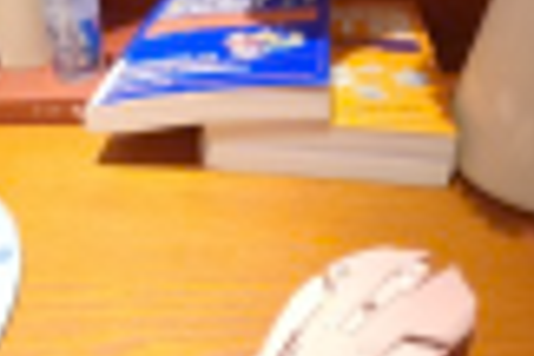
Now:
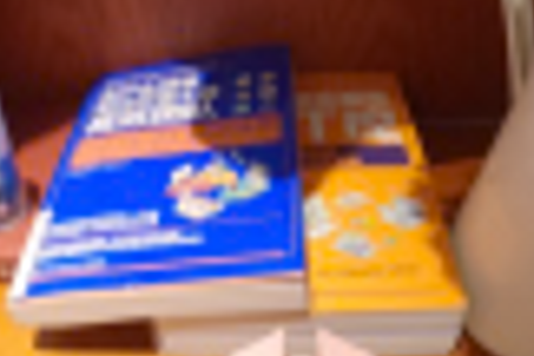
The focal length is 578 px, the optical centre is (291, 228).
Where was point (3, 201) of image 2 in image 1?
[87, 54]
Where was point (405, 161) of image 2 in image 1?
[417, 51]
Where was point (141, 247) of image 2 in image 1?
[200, 72]
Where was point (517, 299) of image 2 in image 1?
[499, 132]
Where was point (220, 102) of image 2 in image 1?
[271, 1]
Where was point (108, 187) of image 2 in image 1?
[176, 42]
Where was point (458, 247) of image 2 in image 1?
[454, 101]
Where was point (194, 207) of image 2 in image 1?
[244, 52]
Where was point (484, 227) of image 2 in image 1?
[473, 78]
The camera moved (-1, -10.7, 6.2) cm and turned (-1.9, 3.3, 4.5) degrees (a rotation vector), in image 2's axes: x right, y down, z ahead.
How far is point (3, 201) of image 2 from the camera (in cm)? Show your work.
In image 1: (87, 54)
Lens distortion: too large to triangulate
Estimated depth ≈ 30.2 cm
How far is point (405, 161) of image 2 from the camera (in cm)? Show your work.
In image 1: (417, 51)
Lens distortion: too large to triangulate
Estimated depth ≈ 33.4 cm
